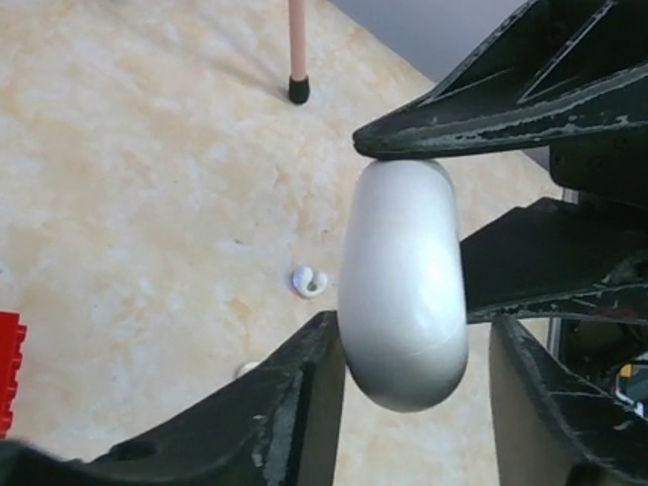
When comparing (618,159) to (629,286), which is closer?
(629,286)

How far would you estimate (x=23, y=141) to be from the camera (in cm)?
46.9

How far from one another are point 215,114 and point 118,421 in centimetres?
27.7

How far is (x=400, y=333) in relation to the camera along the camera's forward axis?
114 mm

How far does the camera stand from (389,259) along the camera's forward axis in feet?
0.40

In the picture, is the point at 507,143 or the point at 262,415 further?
the point at 507,143

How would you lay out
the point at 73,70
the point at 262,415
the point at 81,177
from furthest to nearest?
1. the point at 73,70
2. the point at 81,177
3. the point at 262,415

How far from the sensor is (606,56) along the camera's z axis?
16.2 centimetres

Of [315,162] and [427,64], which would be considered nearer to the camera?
[315,162]

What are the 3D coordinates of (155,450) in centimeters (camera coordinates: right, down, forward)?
(-1.9, 2.4, 7.9)

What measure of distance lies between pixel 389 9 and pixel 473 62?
0.68 m

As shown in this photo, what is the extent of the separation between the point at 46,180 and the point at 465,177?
0.42 m

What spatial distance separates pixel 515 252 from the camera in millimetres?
173

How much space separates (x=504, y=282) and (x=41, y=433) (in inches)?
12.01

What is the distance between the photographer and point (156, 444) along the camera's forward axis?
3.20 inches

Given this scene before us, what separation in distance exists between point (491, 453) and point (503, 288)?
402 millimetres

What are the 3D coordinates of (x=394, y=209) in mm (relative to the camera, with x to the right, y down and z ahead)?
(15, -7, 131)

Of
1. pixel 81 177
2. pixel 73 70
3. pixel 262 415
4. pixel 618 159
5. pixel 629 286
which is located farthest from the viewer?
pixel 73 70

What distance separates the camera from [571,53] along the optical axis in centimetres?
15.7

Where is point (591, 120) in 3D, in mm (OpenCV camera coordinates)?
(58, -27, 136)

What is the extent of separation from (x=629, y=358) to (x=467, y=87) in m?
0.53

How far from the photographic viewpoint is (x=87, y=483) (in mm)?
42

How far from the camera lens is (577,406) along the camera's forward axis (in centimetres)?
9.3
